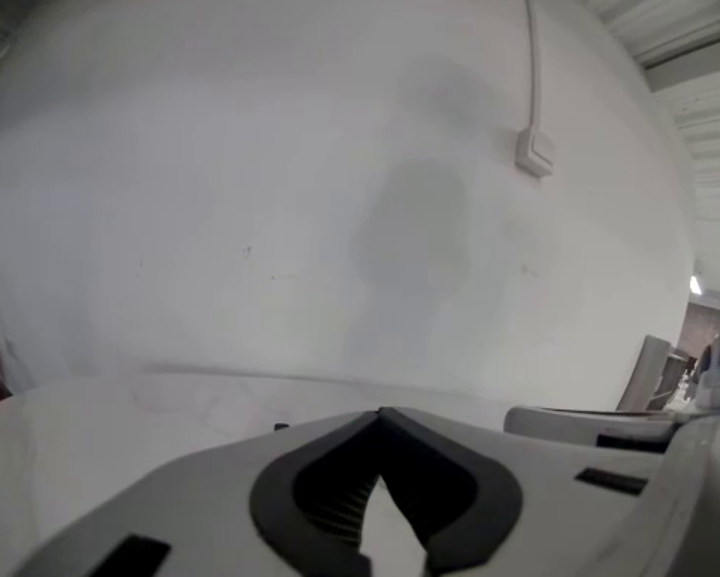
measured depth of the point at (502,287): 0.443 m
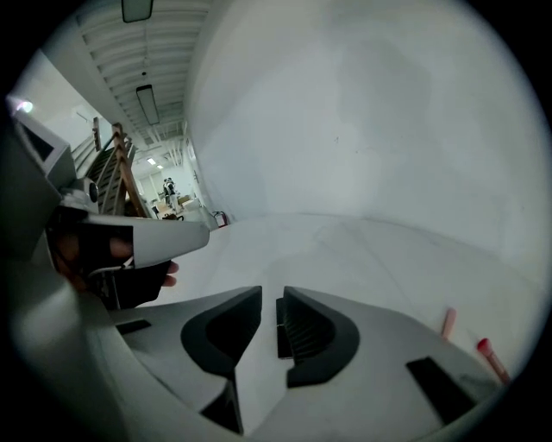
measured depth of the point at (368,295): 0.144 m
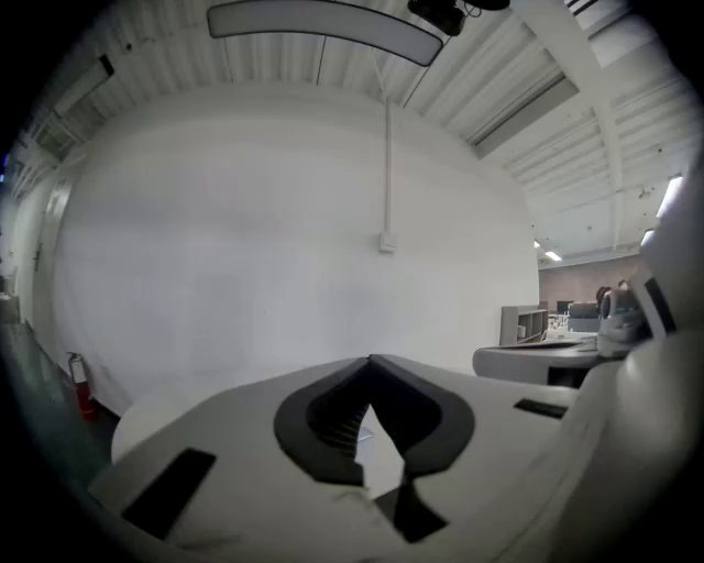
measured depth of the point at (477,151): 1.056 m
